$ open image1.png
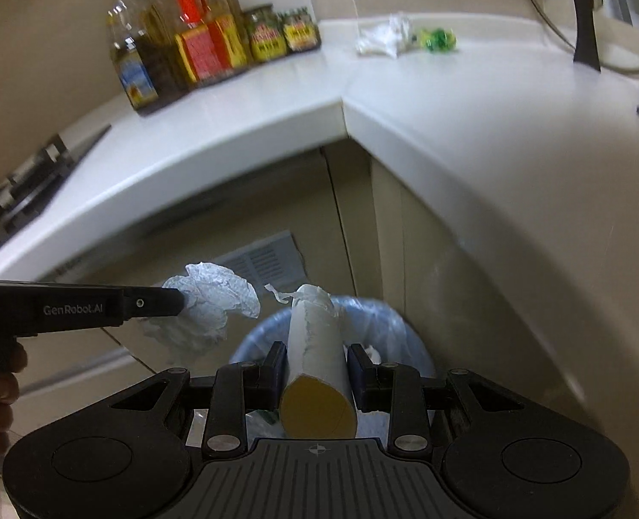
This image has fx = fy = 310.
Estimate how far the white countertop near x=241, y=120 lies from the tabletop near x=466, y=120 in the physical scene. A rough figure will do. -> Estimated: 20 centimetres.
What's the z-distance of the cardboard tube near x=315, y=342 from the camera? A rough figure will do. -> About 13 centimetres.
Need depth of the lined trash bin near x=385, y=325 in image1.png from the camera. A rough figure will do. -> 38 centimetres or so.
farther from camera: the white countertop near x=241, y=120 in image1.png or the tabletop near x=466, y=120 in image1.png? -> It's the white countertop.
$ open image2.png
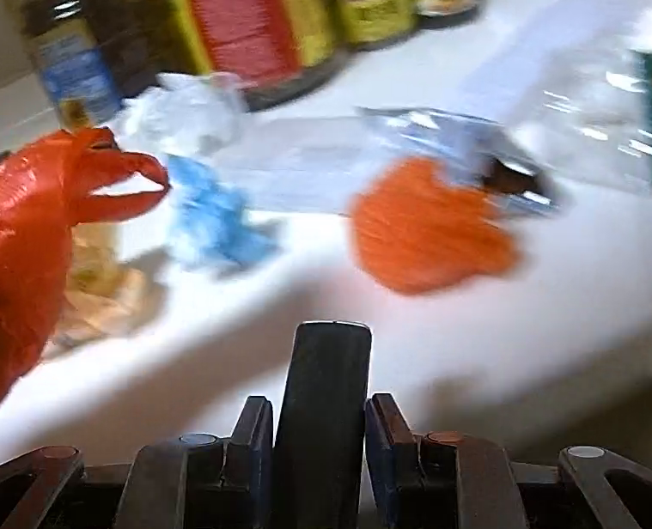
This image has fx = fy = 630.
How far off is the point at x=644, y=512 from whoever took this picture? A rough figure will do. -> 7 centimetres or so.
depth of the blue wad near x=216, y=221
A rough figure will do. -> It's 32 centimetres away.
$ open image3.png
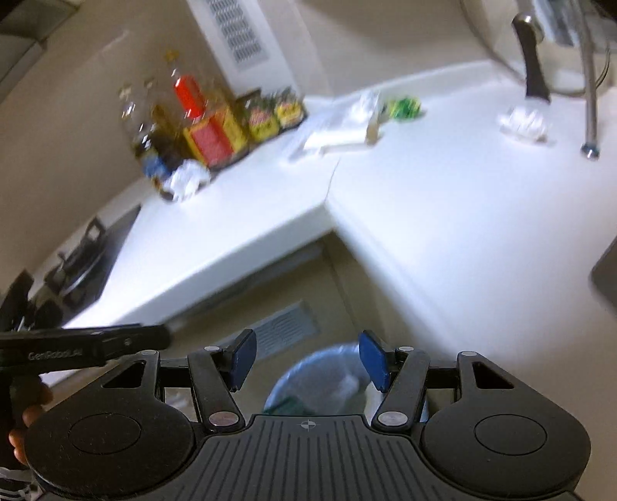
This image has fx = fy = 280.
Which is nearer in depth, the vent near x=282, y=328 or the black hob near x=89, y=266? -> The vent is closer to the camera.
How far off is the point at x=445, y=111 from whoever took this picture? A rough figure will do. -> Depth: 41 centimetres.
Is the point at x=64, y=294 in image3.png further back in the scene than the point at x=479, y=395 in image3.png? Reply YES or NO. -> YES.
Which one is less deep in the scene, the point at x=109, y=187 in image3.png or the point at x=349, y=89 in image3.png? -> I'd say the point at x=349, y=89 in image3.png.
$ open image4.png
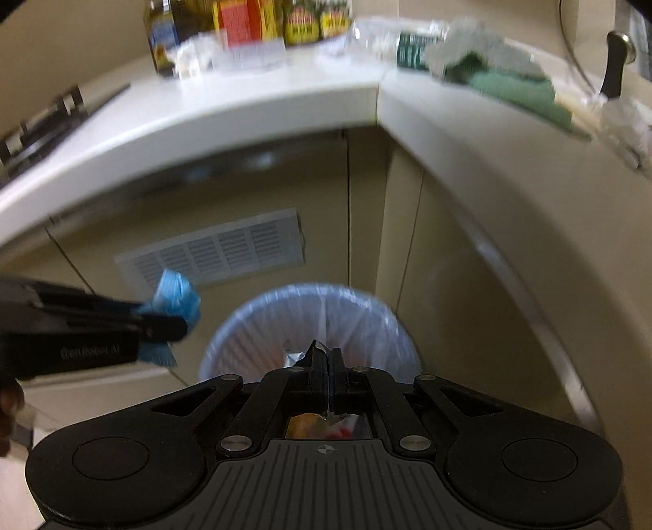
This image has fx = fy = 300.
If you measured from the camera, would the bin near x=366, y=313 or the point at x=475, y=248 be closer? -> The point at x=475, y=248 sits closer.
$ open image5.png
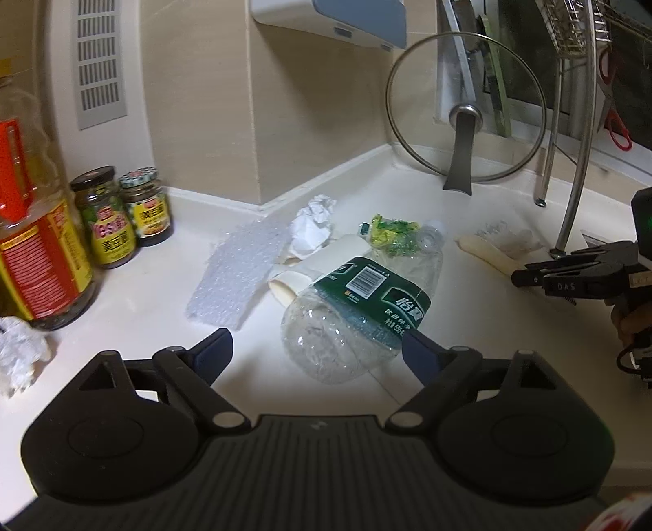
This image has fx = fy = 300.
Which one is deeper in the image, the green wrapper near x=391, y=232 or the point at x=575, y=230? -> The point at x=575, y=230 is further.
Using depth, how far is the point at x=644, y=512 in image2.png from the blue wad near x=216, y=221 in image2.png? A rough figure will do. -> It's about 27 centimetres.
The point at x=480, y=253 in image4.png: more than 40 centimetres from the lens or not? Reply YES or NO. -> NO.
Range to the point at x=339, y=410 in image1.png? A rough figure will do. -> That's 10 centimetres.
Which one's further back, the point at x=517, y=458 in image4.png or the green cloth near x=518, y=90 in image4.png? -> The green cloth near x=518, y=90 in image4.png is the more distant one.
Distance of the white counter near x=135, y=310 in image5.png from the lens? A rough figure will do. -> Roughly 28 centimetres from the viewpoint.
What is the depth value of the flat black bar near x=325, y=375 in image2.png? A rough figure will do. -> 14 centimetres.
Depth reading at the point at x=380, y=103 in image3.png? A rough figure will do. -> It's 42 centimetres away.
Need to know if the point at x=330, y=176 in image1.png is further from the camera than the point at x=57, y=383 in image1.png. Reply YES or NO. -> NO.
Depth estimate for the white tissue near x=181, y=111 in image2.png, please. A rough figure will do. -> About 44 centimetres from the camera.
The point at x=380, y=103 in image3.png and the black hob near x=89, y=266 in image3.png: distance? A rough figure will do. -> Roughly 67 centimetres.
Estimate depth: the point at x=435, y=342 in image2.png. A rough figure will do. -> I'd estimate 26 centimetres.
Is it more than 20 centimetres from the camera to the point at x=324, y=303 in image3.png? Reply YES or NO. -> YES.
